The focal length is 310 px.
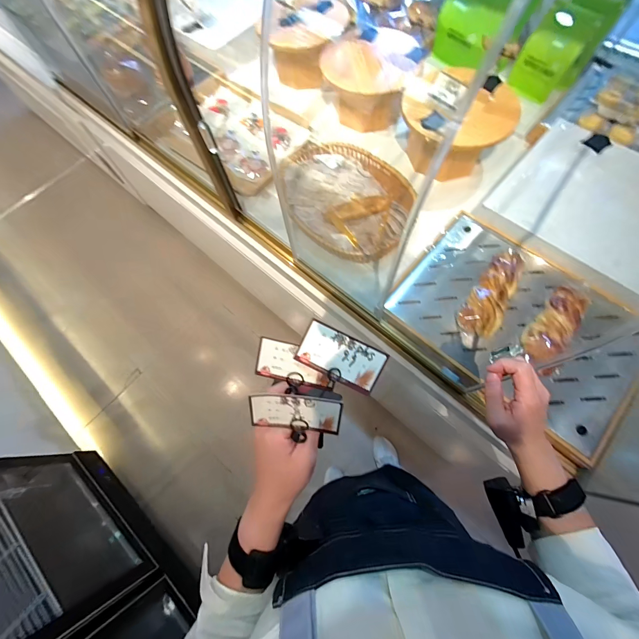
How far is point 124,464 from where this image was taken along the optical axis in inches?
50.58

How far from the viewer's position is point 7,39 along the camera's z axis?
1343 mm

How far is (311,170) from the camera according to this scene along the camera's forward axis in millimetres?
865

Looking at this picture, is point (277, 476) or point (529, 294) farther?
point (529, 294)

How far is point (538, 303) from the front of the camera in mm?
664

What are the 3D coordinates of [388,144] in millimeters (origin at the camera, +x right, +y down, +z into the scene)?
(200, -504, 880)

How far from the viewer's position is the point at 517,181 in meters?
0.74

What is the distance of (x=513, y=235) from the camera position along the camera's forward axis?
72.1cm

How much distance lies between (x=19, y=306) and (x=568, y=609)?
222.7 centimetres

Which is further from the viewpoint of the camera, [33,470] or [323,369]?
[33,470]

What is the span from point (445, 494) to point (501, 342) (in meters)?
0.77

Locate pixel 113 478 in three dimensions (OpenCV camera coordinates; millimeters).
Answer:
(-782, 601, 1159)

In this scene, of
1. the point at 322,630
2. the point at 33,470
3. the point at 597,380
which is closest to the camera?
the point at 322,630

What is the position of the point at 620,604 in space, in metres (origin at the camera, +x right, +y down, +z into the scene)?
(0.296, 0.279, 0.300)

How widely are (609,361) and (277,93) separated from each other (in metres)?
1.22

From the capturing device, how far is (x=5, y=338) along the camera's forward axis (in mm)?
1518

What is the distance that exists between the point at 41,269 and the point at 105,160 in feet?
2.21

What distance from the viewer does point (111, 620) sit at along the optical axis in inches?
29.97

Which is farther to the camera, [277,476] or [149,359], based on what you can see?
[149,359]

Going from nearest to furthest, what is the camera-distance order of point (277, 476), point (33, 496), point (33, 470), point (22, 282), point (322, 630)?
point (322, 630) < point (277, 476) < point (33, 496) < point (33, 470) < point (22, 282)

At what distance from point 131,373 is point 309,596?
4.884 feet

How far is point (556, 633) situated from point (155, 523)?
1.44 meters

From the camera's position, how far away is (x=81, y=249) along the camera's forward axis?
64.83 inches
